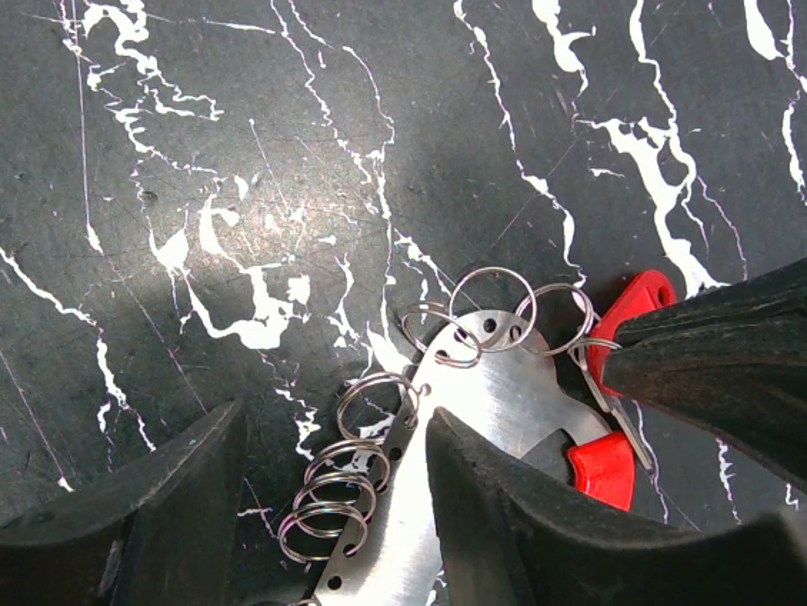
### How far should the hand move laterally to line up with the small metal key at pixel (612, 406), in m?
My estimate is 0.087 metres to the right.

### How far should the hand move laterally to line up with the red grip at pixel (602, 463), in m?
My estimate is 0.083 metres to the right.

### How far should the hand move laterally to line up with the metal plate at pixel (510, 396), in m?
My estimate is 0.052 metres to the right.

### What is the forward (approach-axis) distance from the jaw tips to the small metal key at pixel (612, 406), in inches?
0.7 inches.

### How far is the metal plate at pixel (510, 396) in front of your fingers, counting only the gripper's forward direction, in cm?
1.5 centimetres forward.

